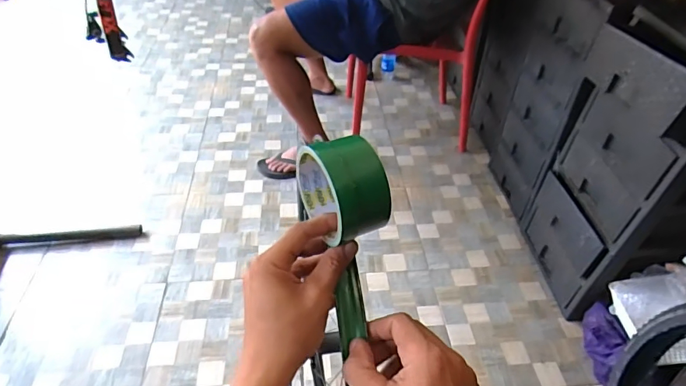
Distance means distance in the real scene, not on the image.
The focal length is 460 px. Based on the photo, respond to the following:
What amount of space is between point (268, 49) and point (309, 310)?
137.0 cm

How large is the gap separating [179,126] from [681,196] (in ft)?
5.874

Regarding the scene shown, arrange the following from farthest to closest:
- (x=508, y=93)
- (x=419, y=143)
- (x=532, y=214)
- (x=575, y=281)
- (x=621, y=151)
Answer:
(x=419, y=143), (x=508, y=93), (x=532, y=214), (x=575, y=281), (x=621, y=151)

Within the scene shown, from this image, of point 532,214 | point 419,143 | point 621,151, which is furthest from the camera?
point 419,143

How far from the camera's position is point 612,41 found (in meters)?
1.052

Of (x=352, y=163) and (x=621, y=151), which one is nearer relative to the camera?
(x=352, y=163)

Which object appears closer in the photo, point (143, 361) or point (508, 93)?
point (143, 361)

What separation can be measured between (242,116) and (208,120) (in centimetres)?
15.2

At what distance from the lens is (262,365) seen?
342 mm

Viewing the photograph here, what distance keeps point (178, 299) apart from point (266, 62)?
83.2 centimetres

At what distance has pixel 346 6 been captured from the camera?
152.9 cm

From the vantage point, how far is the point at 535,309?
4.464ft

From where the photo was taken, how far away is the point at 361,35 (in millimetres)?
1554

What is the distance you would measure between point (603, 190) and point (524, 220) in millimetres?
406

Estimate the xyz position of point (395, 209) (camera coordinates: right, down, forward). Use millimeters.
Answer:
(182, 56, 1609)

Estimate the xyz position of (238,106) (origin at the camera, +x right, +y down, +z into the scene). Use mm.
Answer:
(-489, -402, 2151)

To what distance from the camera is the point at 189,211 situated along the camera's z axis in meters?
1.626

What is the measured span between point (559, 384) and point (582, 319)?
191mm

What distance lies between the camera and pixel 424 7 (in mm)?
1563

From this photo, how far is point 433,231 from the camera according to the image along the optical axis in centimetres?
159.1

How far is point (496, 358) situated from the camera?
4.016 ft

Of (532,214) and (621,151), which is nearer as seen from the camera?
(621,151)

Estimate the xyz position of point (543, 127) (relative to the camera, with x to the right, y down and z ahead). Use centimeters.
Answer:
(62.5, -20.4, 143.2)
